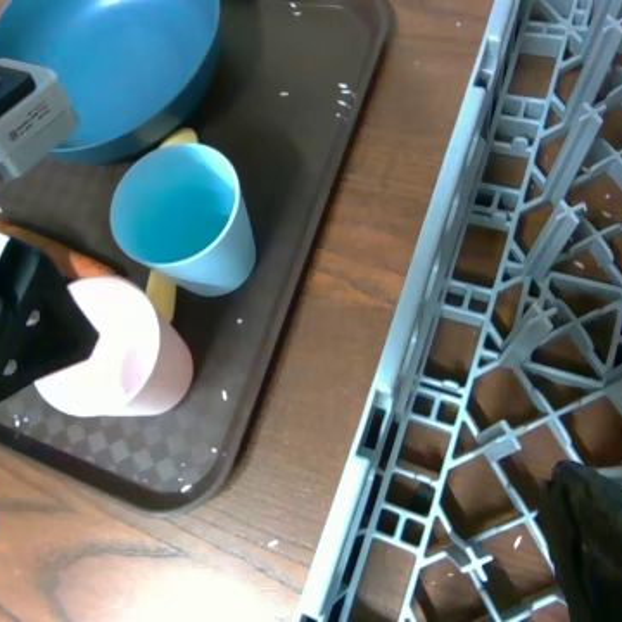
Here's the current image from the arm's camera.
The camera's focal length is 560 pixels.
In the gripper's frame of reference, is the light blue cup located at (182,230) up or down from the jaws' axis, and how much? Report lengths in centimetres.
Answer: 3.3 centimetres down
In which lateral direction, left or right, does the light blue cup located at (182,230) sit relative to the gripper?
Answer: left
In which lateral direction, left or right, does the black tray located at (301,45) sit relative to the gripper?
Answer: right
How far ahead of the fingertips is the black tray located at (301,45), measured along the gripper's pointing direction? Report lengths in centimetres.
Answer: 40.3 centimetres
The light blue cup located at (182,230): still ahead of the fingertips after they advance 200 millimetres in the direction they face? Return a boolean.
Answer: true
